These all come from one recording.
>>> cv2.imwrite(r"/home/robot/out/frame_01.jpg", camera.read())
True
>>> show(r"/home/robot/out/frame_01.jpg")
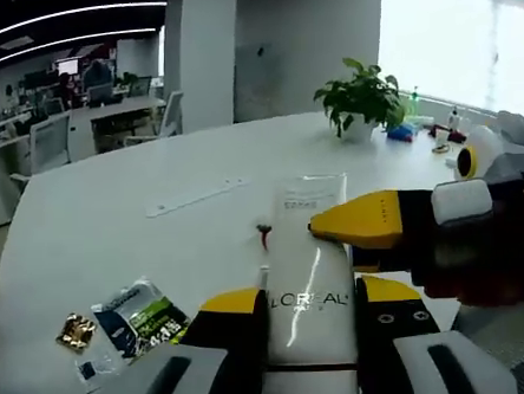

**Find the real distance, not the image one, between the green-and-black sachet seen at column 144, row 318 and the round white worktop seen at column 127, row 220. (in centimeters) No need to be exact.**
A straight line from the green-and-black sachet seen at column 144, row 318 to the round white worktop seen at column 127, row 220 would be 28 centimeters long.

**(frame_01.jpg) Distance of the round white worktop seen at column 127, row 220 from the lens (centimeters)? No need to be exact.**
The distance between the lens and the round white worktop seen at column 127, row 220 is 52 centimeters.

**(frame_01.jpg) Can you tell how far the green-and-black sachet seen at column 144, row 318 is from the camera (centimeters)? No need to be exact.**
The depth of the green-and-black sachet seen at column 144, row 318 is 30 centimeters.

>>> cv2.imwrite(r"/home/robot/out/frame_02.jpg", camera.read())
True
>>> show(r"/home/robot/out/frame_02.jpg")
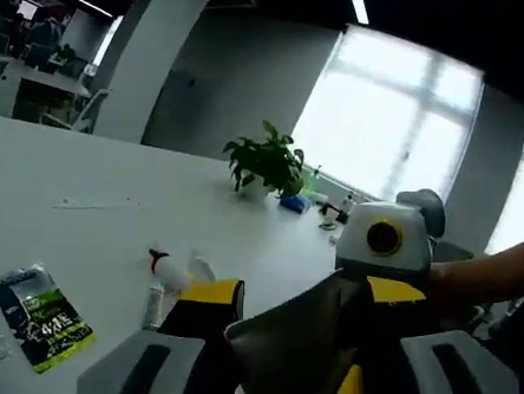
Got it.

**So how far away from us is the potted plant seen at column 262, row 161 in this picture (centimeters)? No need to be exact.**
The z-distance from the camera to the potted plant seen at column 262, row 161 is 108 centimeters.

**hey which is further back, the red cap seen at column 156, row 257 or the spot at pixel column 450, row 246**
Of the red cap seen at column 156, row 257 and the spot at pixel column 450, row 246, the one farther from the camera is the spot at pixel column 450, row 246.

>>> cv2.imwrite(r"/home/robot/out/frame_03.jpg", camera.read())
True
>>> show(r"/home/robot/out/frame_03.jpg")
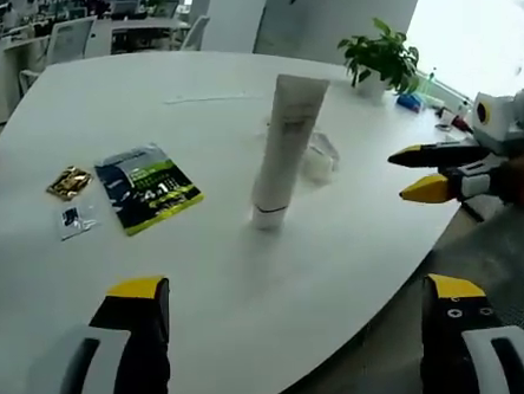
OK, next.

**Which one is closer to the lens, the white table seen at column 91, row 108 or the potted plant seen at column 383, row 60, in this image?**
The white table seen at column 91, row 108 and the potted plant seen at column 383, row 60 differ in depth, and the closer of them is the white table.

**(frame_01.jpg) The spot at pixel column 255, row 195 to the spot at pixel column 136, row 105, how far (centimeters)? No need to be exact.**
The Euclidean distance from the spot at pixel column 255, row 195 to the spot at pixel column 136, row 105 measures 226 centimeters.

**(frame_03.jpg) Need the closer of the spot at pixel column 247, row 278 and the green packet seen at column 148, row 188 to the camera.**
Of the spot at pixel column 247, row 278 and the green packet seen at column 148, row 188, nearest the camera position is the spot at pixel column 247, row 278.

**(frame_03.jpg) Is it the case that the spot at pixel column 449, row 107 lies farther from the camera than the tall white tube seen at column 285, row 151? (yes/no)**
yes

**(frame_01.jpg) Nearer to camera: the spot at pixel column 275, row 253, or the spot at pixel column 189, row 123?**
Between the spot at pixel column 275, row 253 and the spot at pixel column 189, row 123, the one closer to the camera is the spot at pixel column 275, row 253.

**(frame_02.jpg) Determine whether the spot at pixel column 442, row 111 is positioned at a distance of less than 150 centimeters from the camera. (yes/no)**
no

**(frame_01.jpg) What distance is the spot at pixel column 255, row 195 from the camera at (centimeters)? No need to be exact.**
The depth of the spot at pixel column 255, row 195 is 62 centimeters.

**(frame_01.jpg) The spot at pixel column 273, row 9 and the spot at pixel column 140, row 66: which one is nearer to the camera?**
Of the spot at pixel column 140, row 66 and the spot at pixel column 273, row 9, the one nearer the lens is the spot at pixel column 273, row 9.

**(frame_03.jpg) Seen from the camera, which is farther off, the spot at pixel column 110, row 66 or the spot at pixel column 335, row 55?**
Between the spot at pixel column 110, row 66 and the spot at pixel column 335, row 55, the one lying at greater depth is the spot at pixel column 335, row 55.

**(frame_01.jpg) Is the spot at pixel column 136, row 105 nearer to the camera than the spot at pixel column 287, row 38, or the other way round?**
The spot at pixel column 287, row 38 and the spot at pixel column 136, row 105 differ in depth, and the closer of them is the spot at pixel column 136, row 105.

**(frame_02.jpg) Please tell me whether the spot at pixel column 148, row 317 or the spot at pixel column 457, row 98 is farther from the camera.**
Between the spot at pixel column 148, row 317 and the spot at pixel column 457, row 98, the one lying at greater depth is the spot at pixel column 457, row 98.

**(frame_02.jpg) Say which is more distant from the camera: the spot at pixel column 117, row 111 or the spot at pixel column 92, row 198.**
Of the pair the spot at pixel column 117, row 111 and the spot at pixel column 92, row 198, the one farther out is the spot at pixel column 117, row 111.

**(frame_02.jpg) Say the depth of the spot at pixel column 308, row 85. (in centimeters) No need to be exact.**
Along the camera's viewing axis, the spot at pixel column 308, row 85 is 259 centimeters out.

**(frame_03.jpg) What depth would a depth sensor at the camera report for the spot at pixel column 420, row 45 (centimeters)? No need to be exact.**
The camera sees the spot at pixel column 420, row 45 at a depth of 178 centimeters.

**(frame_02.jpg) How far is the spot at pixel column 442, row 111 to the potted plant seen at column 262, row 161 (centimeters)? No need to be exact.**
Going straight from the spot at pixel column 442, row 111 to the potted plant seen at column 262, row 161 covers 211 centimeters.

